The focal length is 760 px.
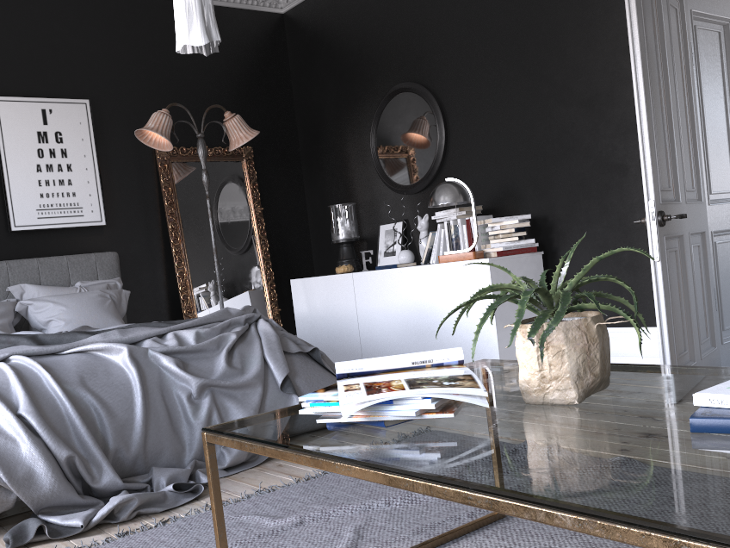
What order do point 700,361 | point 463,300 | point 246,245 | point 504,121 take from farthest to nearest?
1. point 246,245
2. point 504,121
3. point 463,300
4. point 700,361

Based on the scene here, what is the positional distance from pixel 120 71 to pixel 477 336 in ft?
19.1

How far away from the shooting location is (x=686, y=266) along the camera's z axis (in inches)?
162

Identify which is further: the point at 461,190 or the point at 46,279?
the point at 46,279

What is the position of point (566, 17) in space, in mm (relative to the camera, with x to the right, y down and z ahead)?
(1342, -1703, 5215)

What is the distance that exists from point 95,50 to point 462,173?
129 inches

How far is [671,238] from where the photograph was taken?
397 centimetres

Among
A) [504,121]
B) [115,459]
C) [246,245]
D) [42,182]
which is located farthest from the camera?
[246,245]

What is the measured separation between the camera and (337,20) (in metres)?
7.09

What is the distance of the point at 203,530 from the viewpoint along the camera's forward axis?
286cm

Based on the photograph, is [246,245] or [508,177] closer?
[508,177]

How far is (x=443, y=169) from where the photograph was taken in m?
6.22

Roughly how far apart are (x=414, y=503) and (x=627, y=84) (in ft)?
10.6

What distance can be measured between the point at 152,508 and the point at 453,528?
4.33ft

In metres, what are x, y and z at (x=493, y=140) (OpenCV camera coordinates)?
(0.96, -0.99, 5.79)

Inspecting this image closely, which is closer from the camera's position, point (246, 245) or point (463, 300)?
point (463, 300)

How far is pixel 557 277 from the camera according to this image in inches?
70.7

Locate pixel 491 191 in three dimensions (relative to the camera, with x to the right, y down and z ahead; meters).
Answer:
(0.96, -0.62, 5.85)

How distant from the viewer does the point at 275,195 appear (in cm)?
753

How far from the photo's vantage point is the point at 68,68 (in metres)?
6.34

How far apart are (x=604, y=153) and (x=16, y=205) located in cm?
440

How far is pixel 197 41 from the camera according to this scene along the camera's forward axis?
2.96 metres

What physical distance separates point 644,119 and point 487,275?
64.1 inches
